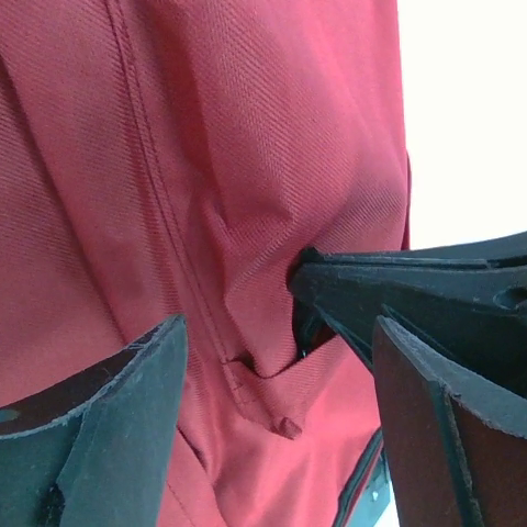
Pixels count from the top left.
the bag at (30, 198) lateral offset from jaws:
3 in to the left
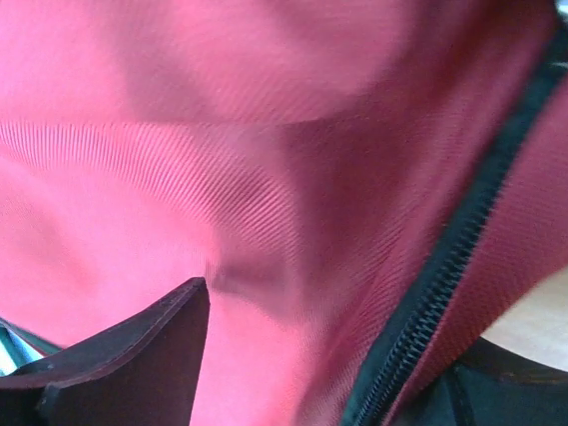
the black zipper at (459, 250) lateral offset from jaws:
2 in to the right
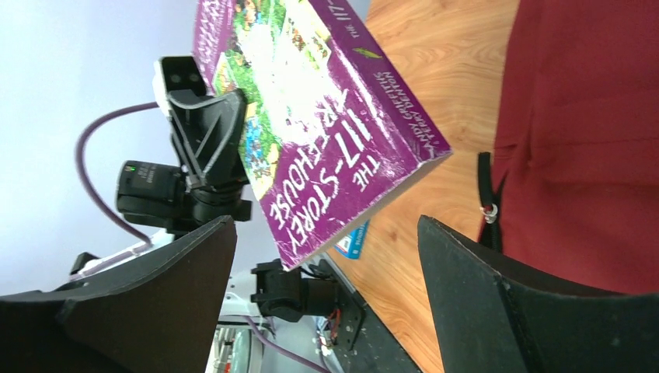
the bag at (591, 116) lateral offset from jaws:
7 in to the right
